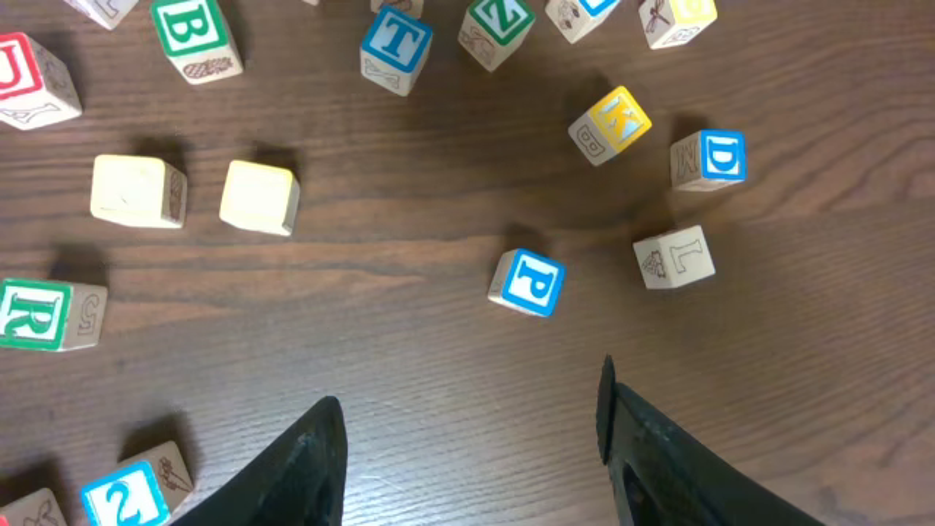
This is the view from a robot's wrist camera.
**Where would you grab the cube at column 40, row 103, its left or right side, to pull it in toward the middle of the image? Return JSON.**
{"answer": "right"}

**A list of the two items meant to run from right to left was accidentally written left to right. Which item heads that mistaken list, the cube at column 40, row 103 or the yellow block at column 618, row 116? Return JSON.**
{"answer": "the cube"}

